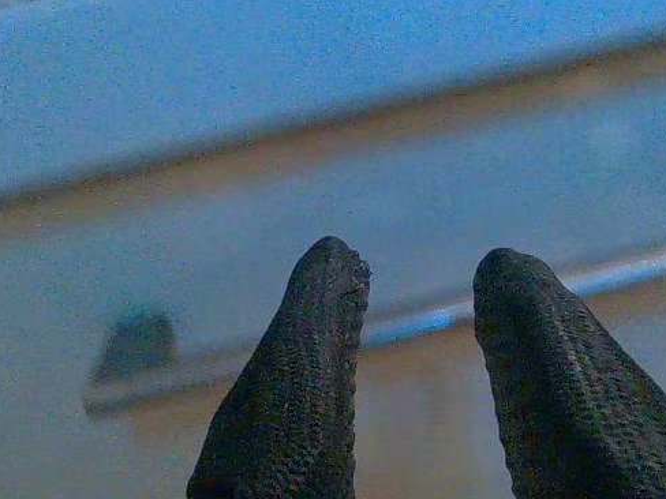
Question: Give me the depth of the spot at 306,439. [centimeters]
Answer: Its depth is about 6.2 centimeters.

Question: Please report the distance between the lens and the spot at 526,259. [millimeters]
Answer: Somewhere near 90 millimeters.

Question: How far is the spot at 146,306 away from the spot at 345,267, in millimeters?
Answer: Somewhere around 78 millimeters.

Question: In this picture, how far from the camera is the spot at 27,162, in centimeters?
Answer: I'd say 14.1 centimeters.

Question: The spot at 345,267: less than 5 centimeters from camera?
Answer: No

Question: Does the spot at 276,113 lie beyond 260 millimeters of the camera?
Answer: No

